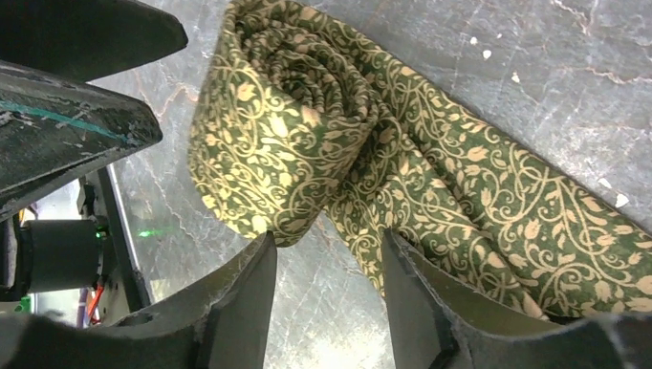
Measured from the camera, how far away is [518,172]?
12.2 cm

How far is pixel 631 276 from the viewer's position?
99 mm

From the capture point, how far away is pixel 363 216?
15.8cm

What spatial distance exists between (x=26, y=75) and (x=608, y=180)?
158mm

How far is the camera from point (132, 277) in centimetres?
34.8

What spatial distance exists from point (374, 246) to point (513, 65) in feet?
0.26

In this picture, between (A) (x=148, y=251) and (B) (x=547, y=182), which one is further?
(A) (x=148, y=251)

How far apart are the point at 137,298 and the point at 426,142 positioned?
0.950 ft

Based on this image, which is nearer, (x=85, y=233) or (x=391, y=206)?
(x=391, y=206)

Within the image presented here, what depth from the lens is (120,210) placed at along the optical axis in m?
0.39

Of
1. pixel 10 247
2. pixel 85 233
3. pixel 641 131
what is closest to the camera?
pixel 641 131

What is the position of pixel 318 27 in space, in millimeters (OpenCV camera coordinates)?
(-3, -63, 166)

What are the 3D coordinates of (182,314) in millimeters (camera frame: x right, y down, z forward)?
(-27, 24, 77)

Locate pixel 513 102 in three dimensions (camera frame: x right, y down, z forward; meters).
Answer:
(0.059, -0.026, 0.129)

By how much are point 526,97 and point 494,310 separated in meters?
0.08

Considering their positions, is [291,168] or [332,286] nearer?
[291,168]

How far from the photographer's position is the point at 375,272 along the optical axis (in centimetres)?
15.7

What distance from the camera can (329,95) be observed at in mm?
146

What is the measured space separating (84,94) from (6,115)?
2.0 centimetres

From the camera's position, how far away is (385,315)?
0.525 ft

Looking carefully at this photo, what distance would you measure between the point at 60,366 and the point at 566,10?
0.465 ft

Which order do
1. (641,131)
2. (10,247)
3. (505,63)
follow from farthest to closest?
1. (10,247)
2. (505,63)
3. (641,131)

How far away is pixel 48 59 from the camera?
174mm
